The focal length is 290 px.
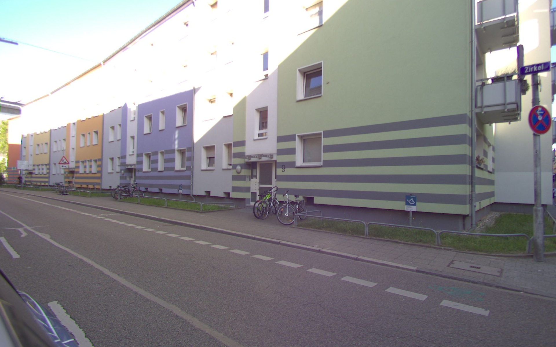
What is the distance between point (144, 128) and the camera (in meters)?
21.7

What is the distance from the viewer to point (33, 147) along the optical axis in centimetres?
4164

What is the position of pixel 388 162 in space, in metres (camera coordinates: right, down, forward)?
(3.79, -0.33, 9.54)

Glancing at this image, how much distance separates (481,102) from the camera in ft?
30.6

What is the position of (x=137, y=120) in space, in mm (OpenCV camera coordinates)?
(-10616, -3947, 22509)

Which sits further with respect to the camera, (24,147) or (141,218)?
(24,147)

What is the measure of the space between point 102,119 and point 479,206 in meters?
30.1

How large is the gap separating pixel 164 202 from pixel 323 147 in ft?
32.4

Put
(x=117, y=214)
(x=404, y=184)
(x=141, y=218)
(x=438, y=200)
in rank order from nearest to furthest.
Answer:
(x=438, y=200) < (x=404, y=184) < (x=141, y=218) < (x=117, y=214)

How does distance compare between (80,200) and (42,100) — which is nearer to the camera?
(80,200)

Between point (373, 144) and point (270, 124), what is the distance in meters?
6.94

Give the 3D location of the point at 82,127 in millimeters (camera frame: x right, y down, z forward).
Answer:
(-20365, -4638, 30785)

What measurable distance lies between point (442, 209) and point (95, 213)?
1453cm

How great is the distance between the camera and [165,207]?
49.1ft

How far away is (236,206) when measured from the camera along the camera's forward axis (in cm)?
1444

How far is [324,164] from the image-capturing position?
1114 cm

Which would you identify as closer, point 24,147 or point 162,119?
point 162,119

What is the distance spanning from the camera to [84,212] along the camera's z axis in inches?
554

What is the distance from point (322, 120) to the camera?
36.9 ft

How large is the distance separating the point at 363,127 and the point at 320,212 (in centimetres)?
355

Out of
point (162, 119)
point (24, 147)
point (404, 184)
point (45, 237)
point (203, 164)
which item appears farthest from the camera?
point (24, 147)

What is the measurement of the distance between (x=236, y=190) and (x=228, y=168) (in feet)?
5.11

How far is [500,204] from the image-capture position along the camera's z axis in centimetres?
1509
